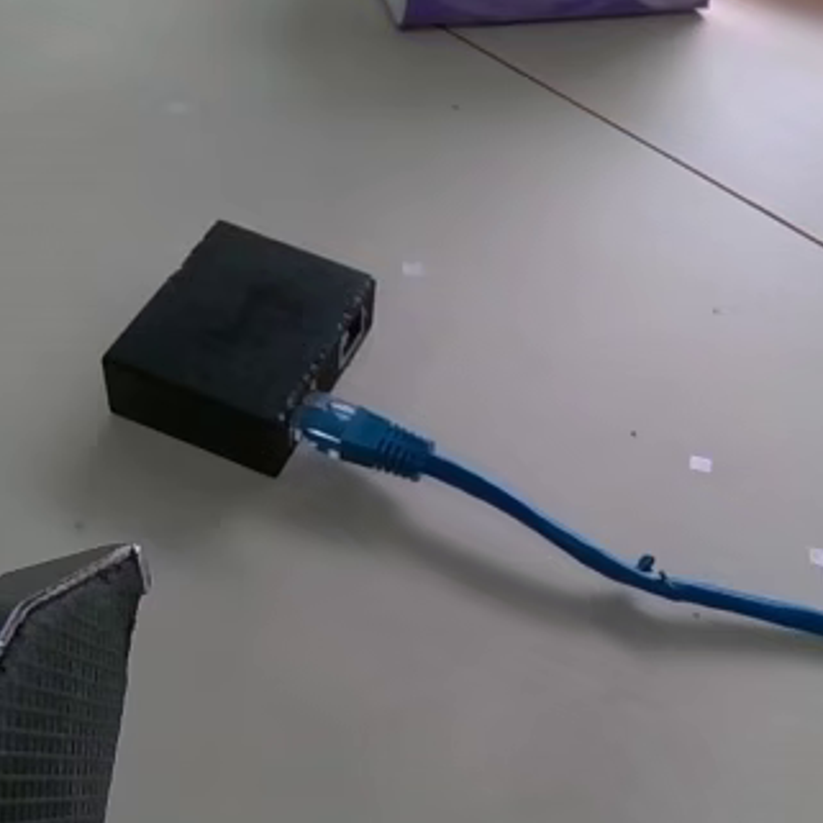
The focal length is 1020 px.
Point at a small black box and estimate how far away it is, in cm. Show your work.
Pixel: (257, 324)
Edges: (147, 306), (335, 382)
Apparent size = √((335 − 147)² + (382 − 306)²) = 203 px
Real size ≈ 4.8 cm
Depth = focal length × real size ÷ apparent size = 1020 × 4.8 ÷ 203 = 24.1 cm
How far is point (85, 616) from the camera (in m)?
0.085
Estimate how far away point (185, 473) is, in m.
0.240
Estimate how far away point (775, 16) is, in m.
0.414
